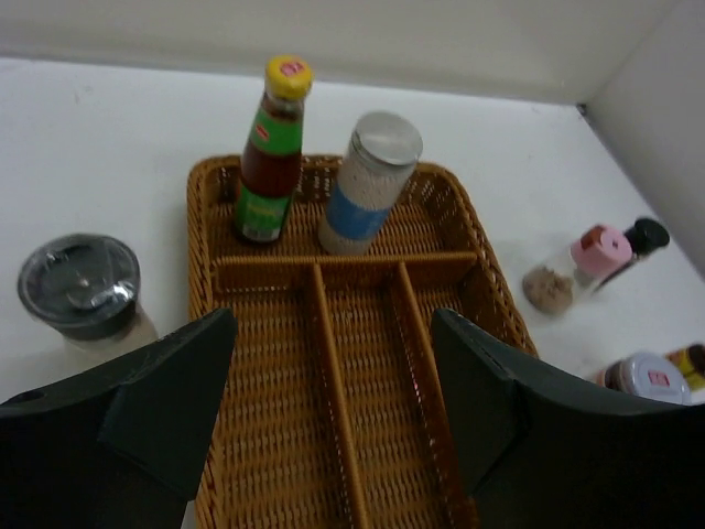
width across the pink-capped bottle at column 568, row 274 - 50 mm
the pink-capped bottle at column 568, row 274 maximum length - 118 mm
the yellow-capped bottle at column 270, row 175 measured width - 42 mm
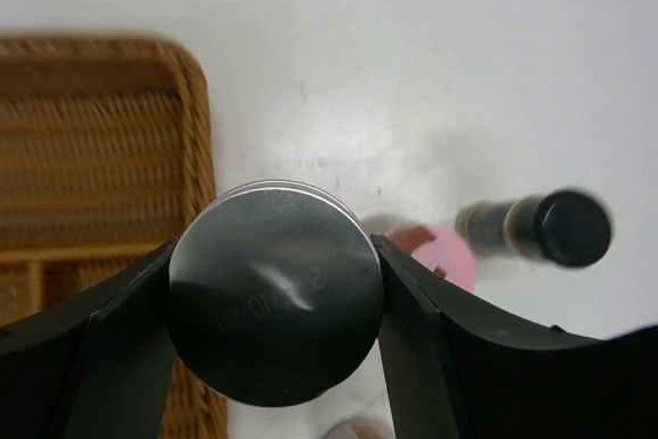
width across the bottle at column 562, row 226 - 34 mm
